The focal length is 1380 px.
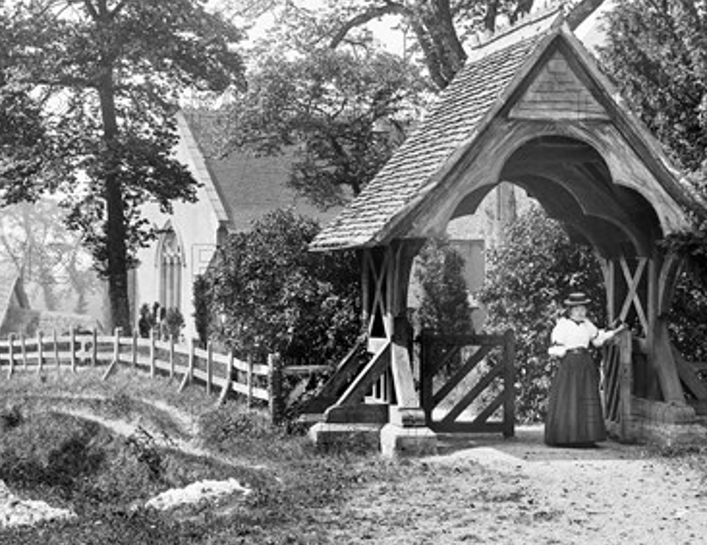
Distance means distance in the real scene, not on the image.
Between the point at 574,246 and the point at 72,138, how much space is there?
59.6ft

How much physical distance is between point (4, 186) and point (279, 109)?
9.79 meters

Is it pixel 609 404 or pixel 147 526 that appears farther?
pixel 609 404

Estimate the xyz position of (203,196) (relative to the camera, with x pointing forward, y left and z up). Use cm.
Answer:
(4176, 454, 232)

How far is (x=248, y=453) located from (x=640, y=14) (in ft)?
29.5

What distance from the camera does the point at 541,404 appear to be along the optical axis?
71.0 ft

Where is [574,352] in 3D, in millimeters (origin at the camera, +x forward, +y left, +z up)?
(16513, -2656, -962)

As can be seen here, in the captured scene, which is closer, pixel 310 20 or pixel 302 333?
pixel 302 333

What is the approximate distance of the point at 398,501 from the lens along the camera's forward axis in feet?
43.9

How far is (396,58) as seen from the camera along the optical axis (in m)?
31.5

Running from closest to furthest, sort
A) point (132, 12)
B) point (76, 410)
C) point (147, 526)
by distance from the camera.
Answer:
1. point (147, 526)
2. point (76, 410)
3. point (132, 12)

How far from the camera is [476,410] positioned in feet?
78.5

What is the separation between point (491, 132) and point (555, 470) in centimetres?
396

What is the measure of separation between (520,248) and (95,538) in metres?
11.4

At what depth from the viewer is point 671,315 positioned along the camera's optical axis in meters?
19.4

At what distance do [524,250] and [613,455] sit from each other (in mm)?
6243

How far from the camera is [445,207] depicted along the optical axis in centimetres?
1601

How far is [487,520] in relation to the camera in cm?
1241

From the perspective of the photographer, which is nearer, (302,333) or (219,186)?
(302,333)

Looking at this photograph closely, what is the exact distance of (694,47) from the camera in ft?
65.1

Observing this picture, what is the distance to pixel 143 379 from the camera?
30233mm

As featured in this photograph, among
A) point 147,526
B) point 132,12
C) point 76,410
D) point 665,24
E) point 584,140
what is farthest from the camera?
point 132,12

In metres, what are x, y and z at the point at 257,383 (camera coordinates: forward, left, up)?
(22.08, 1.52, -1.77)
